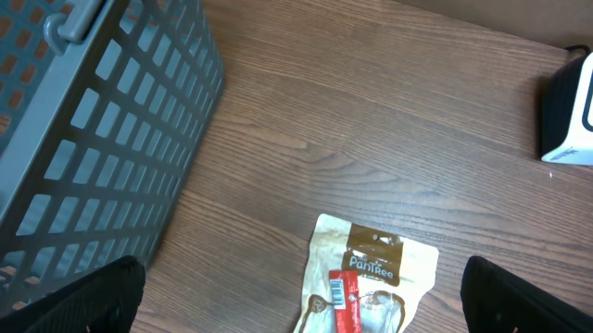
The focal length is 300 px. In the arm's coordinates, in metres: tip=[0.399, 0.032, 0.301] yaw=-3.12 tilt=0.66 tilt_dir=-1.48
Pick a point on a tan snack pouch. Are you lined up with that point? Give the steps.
Tan snack pouch: pixel (392, 262)
Where the gripper would land if lowered vertically: (308, 241)
Error right in the picture ≈ 0.103 m
Error up in the picture ≈ -0.023 m
Picture right, in the arm's axes = (cos(yaw), sin(yaw)) = (cos(-3.12), sin(-3.12)) = (-1.000, -0.022)
Picture up, in the arm's axes = (-sin(yaw), cos(yaw)) = (0.022, -1.000)
Move = error right × picture right + error up × picture up = 0.103 × (-1.000, -0.022) + (-0.023) × (0.022, -1.000) = (-0.104, 0.021) m
New position = tip + move = (0.399, 0.032) + (-0.104, 0.021) = (0.295, 0.053) m
Distance to move = √((-0.104)² + 0.021²) = 0.106 m
Lined up (within 0.02 m)? 0.106 ≥ 0.02, so no
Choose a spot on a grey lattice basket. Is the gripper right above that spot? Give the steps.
Grey lattice basket: pixel (99, 154)
Where the gripper would land if lowered vertically: (308, 241)
Error right in the picture ≈ -0.150 m
Error up in the picture ≈ 0.065 m
Picture right, in the arm's axes = (cos(yaw), sin(yaw)) = (cos(-3.12), sin(-3.12)) = (-1.000, -0.022)
Picture up, in the arm's axes = (-sin(yaw), cos(yaw)) = (0.022, -1.000)
Move = error right × picture right + error up × picture up = -0.150 × (-1.000, -0.022) + 0.065 × (0.022, -1.000) = (0.151, -0.062) m
New position = tip + move = (0.399, 0.032) + (0.151, -0.062) = (0.550, -0.030) m
Distance to move = √(0.151² + (-0.062)²) = 0.163 m
Lined up (within 0.02 m)? 0.163 ≥ 0.02, so no
